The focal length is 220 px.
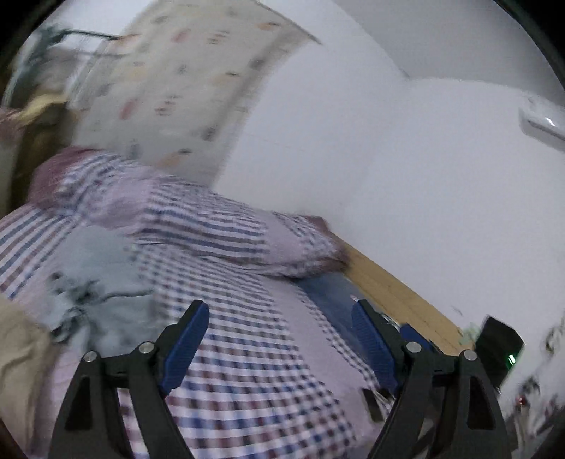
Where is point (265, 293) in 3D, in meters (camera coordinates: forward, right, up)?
(1.057, -0.061, -0.244)

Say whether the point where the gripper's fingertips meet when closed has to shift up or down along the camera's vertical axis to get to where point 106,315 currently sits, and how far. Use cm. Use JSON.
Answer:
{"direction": "down", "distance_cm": 13.4}

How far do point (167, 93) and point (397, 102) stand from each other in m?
2.021

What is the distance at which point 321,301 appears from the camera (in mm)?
1261

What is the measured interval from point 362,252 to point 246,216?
35.64 inches

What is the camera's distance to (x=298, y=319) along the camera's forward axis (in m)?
1.003

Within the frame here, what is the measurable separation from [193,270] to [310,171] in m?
1.148

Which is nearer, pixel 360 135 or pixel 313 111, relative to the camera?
pixel 313 111

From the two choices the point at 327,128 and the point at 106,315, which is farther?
the point at 327,128

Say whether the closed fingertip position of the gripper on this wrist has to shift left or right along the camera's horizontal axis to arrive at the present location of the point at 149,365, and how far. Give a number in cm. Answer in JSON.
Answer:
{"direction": "left", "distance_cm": 4.6}

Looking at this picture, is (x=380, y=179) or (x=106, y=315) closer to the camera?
(x=106, y=315)

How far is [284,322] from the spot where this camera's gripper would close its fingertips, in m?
0.833

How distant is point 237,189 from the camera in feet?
4.680

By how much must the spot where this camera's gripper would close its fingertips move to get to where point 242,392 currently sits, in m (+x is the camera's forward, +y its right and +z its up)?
(0.332, -0.091, -0.347)

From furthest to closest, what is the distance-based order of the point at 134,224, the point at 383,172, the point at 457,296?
the point at 383,172 → the point at 457,296 → the point at 134,224

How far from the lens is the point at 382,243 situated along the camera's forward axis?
1.427 metres

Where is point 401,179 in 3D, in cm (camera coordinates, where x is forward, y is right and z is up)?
(144.1, 96.2, 50.9)

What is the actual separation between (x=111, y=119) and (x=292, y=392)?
1.637 m

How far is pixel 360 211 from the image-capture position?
169.2 cm

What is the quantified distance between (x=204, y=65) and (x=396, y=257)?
5.820 feet

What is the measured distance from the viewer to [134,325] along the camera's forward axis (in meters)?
0.417

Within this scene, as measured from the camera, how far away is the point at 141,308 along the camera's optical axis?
46.4cm

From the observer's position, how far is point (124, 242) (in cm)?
72.5

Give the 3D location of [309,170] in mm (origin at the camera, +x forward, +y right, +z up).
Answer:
(1574, 236, 559)

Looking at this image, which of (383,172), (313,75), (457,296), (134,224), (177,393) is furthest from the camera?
(383,172)

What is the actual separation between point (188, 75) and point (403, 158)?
66.76 inches

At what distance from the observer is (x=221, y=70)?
3.326ft
